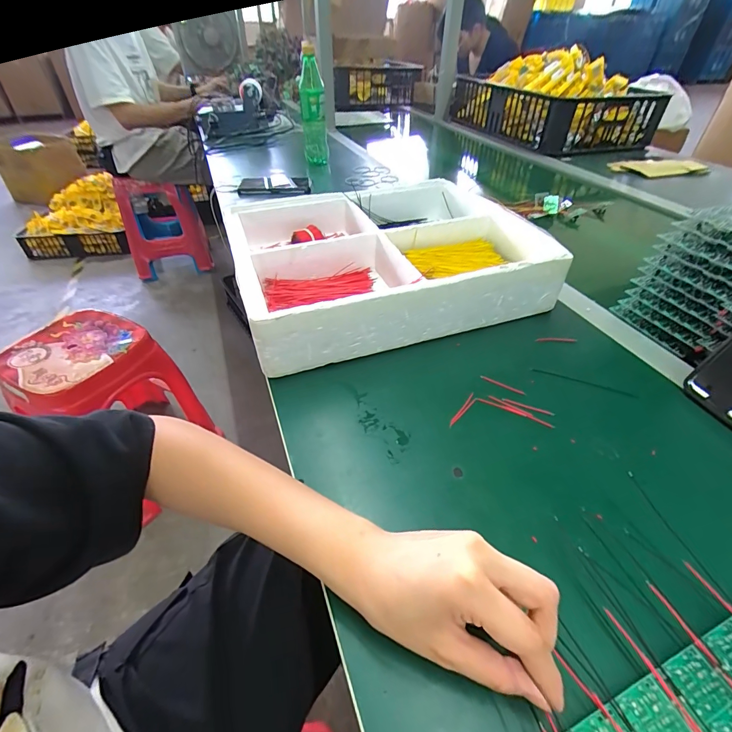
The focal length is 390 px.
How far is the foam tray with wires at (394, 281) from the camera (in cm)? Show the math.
Opposite edges: (251, 332), (571, 254)
Actual size ≈ 45.5 cm
Size in the image = √((571 − 251)² + (332 − 254)²) = 329 px
Depth = focal length × actual size / size in the image = 390 × 45.5 / 329 = 53.9 cm
